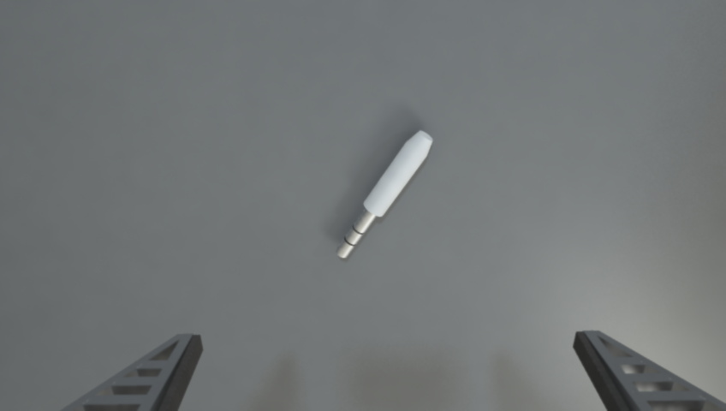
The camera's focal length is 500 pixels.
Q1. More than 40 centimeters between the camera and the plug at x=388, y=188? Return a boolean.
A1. False

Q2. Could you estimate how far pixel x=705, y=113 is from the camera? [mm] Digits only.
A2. 204

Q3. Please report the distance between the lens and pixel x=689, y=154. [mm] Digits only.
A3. 212

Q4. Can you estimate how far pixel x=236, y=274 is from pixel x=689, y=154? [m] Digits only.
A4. 0.215

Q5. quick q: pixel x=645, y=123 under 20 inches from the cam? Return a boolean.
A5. True

